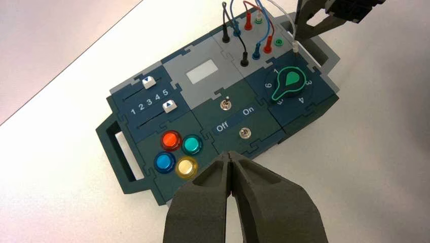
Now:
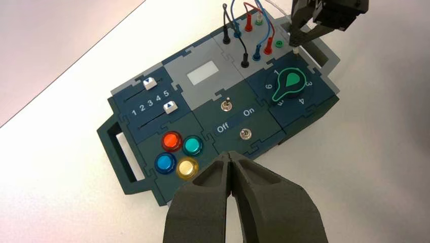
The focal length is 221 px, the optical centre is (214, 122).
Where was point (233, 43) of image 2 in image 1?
[233, 42]
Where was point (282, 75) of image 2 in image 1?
[282, 74]
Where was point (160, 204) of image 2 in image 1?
[159, 204]
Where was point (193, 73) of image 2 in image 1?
[193, 72]
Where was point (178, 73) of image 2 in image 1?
[177, 72]
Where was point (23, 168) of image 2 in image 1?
[22, 167]
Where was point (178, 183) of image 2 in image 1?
[178, 182]
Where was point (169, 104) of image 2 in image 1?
[168, 103]
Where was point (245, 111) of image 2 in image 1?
[245, 110]
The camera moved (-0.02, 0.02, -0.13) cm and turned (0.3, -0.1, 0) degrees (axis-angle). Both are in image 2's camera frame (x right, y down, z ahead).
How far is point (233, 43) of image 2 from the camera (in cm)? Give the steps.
Same point in image 1: (233, 42)
Lens distortion: small
Corrected for the turn = (233, 42) rotated by (-0.3, 0.1, 0) degrees = (233, 43)
Disparity in x = 233 − 233 = 0 px, too small to triangulate
Depth by eye ≈ 37.7 cm
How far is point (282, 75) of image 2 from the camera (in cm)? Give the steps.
Same point in image 1: (282, 74)
Lens distortion: small
Corrected for the turn = (282, 74) rotated by (-0.3, 0.1, 0) degrees = (282, 75)
Disparity in x = 282 − 282 = 0 px, too small to triangulate
Depth by eye ≈ 32.9 cm
